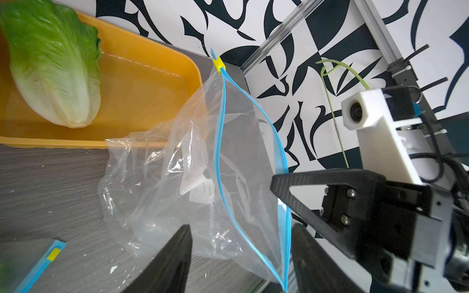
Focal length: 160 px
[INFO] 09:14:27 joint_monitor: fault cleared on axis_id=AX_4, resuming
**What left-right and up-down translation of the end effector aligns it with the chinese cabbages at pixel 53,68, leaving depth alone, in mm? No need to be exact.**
left by 271 millimetres, then up by 68 millimetres

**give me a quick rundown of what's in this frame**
A clear zip bag with a blue seal is being held open over a grey wood-look surface, with a second robot gripper at the right. A leafy green vegetable sits in a container at the upper left. The backdrop is a black and white pattern, and two dark fingertips show at the bottom edge.

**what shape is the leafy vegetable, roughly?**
It's a rough elongated oval.

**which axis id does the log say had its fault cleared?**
The log gives the axis id as AX_4.

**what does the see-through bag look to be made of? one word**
Plastic

